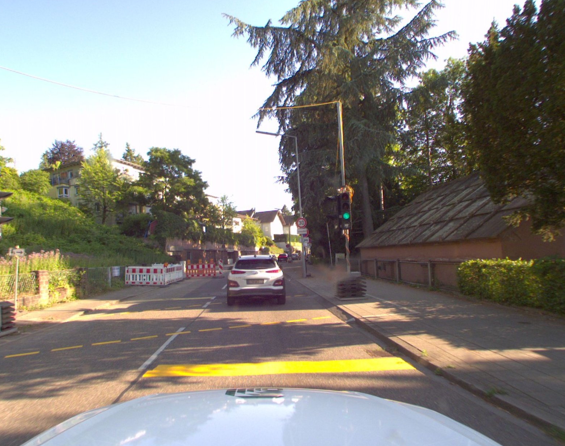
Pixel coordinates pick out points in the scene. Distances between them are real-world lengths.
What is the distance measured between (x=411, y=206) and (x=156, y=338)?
19179 mm

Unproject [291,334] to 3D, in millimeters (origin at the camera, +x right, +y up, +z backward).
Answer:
(146, -2143, -6733)

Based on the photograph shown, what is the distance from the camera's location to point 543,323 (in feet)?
21.9

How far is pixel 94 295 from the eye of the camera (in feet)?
46.4

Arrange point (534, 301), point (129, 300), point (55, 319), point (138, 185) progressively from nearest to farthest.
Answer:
point (534, 301) → point (55, 319) → point (129, 300) → point (138, 185)

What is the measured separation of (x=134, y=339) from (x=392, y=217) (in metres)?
19.9

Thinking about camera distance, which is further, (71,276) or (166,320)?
(71,276)

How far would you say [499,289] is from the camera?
8.71 meters

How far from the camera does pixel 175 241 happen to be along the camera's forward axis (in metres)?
37.3

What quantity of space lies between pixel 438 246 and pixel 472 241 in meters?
2.08

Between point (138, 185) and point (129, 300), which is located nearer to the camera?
point (129, 300)

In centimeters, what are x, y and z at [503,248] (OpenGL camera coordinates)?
(624, -77, -1075)

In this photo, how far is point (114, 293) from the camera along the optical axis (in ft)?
51.2

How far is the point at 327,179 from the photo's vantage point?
24.0 meters

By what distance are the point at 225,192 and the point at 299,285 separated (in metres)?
51.9

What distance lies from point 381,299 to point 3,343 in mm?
9396

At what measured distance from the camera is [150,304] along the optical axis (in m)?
11.6

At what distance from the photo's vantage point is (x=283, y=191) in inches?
1227

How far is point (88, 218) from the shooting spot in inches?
1570

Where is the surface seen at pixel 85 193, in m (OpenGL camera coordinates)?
(-24.92, 3.64, -42.40)

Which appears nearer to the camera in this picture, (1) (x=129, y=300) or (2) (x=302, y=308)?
(2) (x=302, y=308)

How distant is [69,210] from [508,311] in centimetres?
3829

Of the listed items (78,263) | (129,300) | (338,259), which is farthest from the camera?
(338,259)
